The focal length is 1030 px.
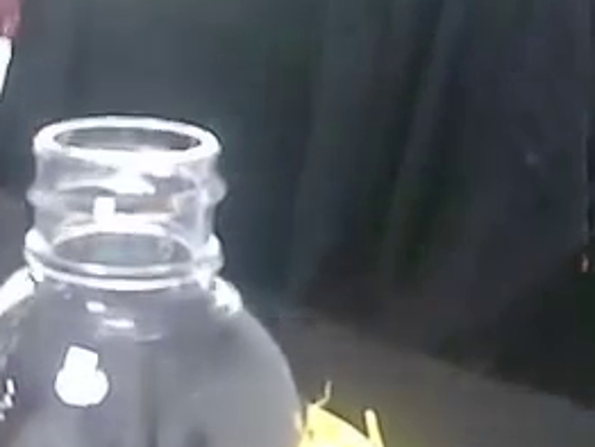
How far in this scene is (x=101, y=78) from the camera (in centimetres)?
68.6

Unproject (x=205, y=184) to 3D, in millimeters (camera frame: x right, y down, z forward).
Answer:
(-9, -4, 107)

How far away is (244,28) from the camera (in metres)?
0.636

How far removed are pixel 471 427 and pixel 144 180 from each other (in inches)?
14.91

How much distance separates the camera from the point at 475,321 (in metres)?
0.657

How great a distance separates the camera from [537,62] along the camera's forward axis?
0.613 metres

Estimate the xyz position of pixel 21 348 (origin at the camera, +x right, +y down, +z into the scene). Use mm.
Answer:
(-28, 13, 103)

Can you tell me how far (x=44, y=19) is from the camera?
0.695 meters

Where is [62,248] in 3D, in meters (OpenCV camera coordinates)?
(-0.024, 0.002, 0.104)

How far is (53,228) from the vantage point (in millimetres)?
105

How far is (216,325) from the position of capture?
0.352ft

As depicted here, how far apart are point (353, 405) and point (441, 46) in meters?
0.252

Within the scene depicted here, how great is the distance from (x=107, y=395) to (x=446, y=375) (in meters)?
0.408

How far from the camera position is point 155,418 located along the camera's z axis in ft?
0.328

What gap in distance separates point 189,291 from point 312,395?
1.127 feet

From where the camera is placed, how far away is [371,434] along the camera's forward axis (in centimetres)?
42.9

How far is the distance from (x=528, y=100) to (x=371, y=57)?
89 mm

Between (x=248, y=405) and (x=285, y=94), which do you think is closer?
(x=248, y=405)
